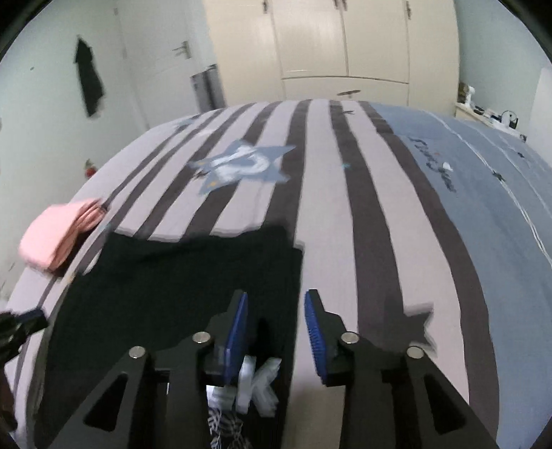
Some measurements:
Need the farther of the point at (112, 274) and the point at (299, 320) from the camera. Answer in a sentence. Of the two, the point at (112, 274) and the point at (299, 320), the farther is the point at (112, 274).
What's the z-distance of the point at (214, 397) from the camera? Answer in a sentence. In camera coordinates, the point at (214, 397) has a depth of 11.3 cm.
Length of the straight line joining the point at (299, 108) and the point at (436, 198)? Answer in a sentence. The vector from the point at (299, 108) to the point at (436, 198) has a length of 48.0 cm.
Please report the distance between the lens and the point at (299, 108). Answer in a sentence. From the lens, the point at (299, 108) is about 58.2 cm away.
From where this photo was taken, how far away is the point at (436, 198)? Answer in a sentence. The z-distance from the camera to the point at (436, 198) is 24.1 cm.
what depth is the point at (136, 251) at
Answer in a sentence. In this image, the depth of the point at (136, 251) is roughly 23.2 cm.
